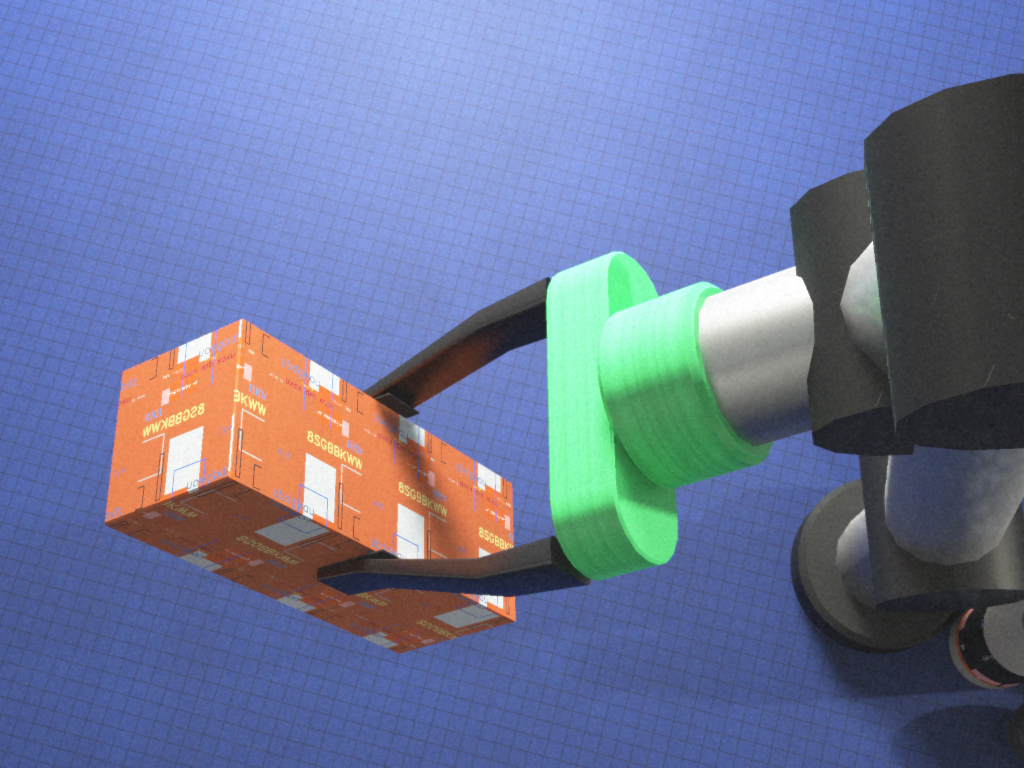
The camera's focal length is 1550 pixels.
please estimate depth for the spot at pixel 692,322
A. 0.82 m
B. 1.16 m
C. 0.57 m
C. 0.57 m
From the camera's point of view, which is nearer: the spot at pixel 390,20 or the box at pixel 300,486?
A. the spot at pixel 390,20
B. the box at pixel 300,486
B. the box at pixel 300,486
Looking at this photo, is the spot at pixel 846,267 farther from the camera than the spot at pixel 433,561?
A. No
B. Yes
A. No
